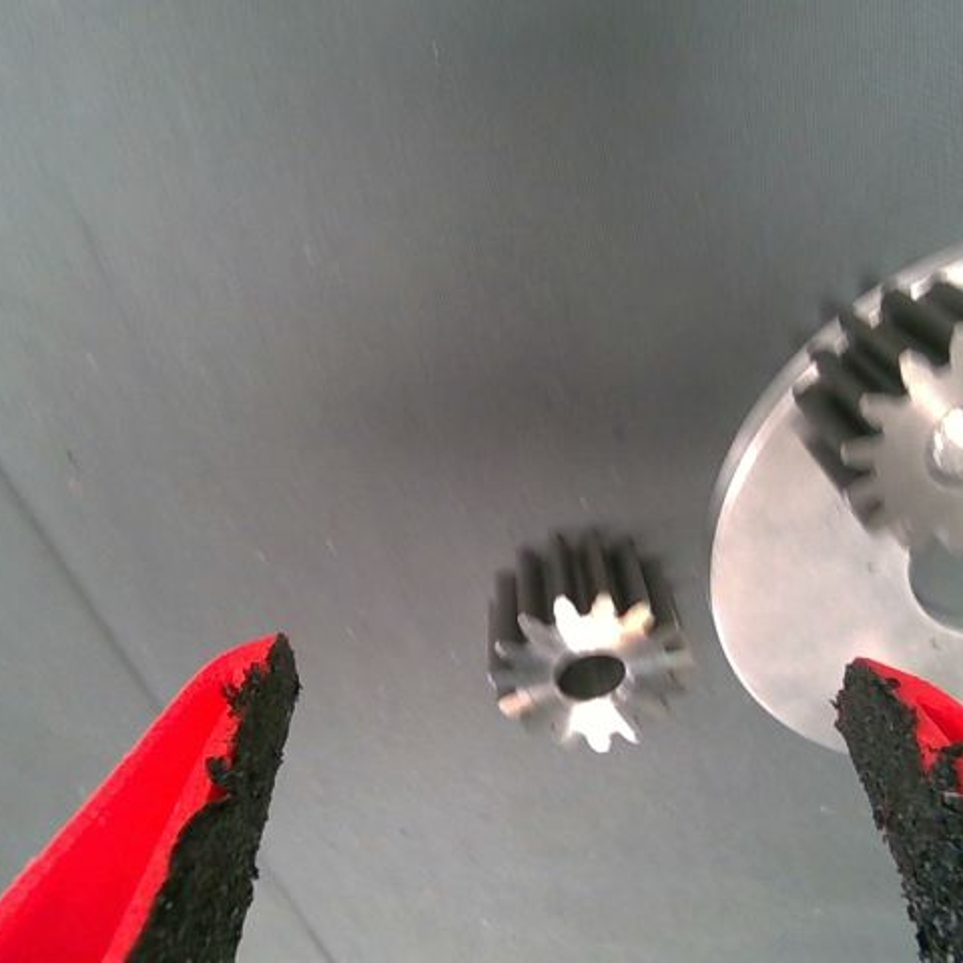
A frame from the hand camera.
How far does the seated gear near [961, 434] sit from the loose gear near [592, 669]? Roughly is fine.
About 8 centimetres.
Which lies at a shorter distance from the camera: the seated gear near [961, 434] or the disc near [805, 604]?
The seated gear.
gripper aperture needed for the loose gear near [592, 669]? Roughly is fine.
About 4 centimetres.
